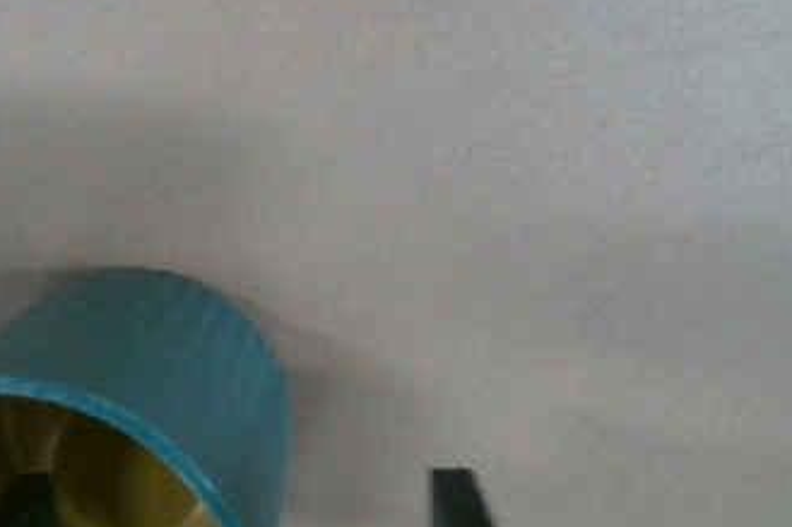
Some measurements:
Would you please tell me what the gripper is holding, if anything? The gripper doesn't appear to be holding anything, as its dark fingertips are apart with no object gripped between them.
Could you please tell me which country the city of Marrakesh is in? Marrakesh is in Morocco.
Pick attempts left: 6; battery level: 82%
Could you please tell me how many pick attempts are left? 6 pick attempts
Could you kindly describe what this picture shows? A blue-teal cup with a yellowish inside sits at the lower left on a plain, pale greyish surface, with dark gripper tips showing at the bottom edge.
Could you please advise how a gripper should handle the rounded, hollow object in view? Grip it gently by its outer sides or rim so that it isn't squeezed out of shape or tipped over.
does the dark teal cup seen at (131,431) fall within 0.08 metres of gripper tips
True or false? true
